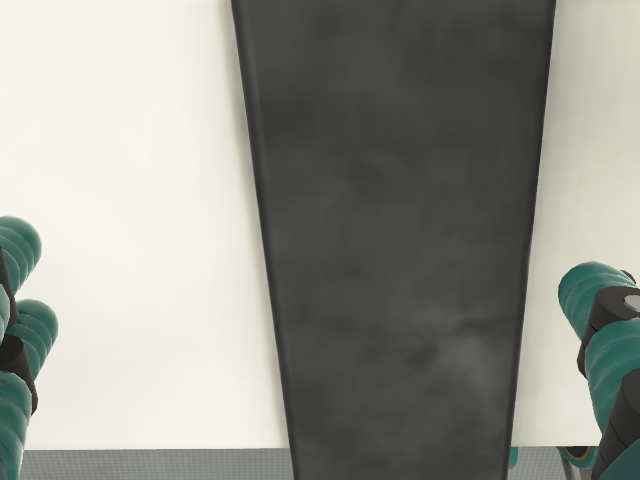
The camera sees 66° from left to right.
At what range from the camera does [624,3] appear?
0.696ft

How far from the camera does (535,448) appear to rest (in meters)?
1.31

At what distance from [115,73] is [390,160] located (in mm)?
127

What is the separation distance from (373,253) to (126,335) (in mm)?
145

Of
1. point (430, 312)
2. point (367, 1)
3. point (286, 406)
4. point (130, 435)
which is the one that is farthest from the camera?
point (130, 435)

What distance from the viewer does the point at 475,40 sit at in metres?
0.20

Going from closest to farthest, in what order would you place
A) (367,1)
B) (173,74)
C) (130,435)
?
(367,1) < (173,74) < (130,435)

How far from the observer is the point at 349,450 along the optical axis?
10.94 inches

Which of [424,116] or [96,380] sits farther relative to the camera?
[96,380]

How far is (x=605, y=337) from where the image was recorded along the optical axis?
3.90 inches

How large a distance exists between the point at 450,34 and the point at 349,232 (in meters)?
0.09

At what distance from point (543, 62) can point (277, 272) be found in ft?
0.48

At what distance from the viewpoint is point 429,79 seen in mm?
201

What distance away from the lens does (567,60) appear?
0.22 m

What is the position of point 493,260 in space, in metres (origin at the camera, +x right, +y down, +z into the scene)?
(0.083, 0.010, 0.234)

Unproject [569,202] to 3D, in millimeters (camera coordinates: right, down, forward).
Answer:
(126, -19, 247)

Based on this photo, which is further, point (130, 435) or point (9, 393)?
point (130, 435)

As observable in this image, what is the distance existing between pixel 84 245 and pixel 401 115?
6.62 inches

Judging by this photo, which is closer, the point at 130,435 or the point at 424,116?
the point at 424,116

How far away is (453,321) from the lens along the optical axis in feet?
0.81

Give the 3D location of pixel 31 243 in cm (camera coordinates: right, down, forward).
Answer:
(-6.8, 0.1, 11.5)

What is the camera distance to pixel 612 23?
21.5cm

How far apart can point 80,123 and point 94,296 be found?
9.1cm
